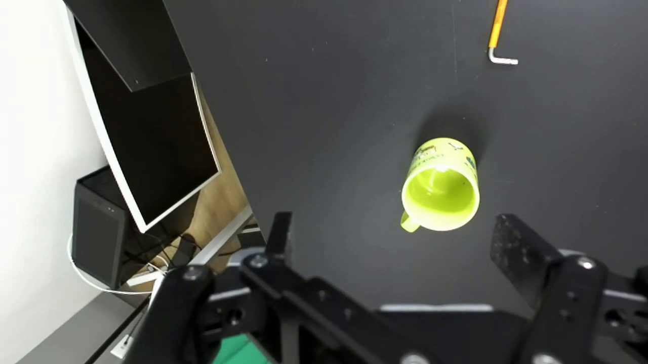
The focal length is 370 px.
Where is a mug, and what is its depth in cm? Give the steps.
Pixel: (441, 194)
Edge pixels: (440, 138), (440, 231)
Size in pixels = 231 - 138 = 93 px
Real size ≈ 12.3 cm
Depth = focal length * real size / size in pixels = 370 * 12.3 / 93 = 48.9 cm
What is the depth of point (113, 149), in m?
1.08
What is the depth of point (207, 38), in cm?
54.5
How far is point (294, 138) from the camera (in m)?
0.57
